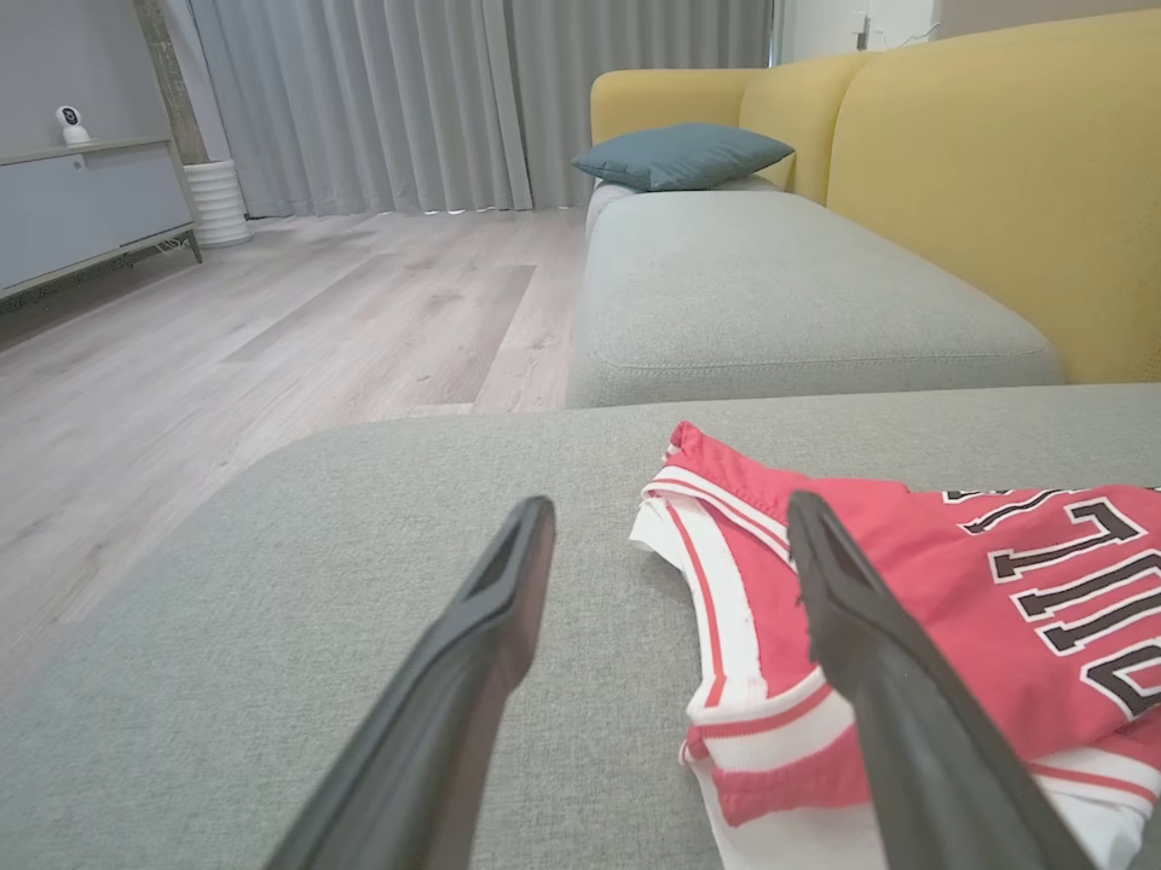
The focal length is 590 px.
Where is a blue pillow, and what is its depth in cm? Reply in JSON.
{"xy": [681, 152], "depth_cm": 156.5}
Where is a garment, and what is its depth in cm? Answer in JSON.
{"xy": [980, 615], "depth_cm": 22.1}
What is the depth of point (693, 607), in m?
0.260
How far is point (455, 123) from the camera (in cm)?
319.7
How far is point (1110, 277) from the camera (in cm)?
62.7
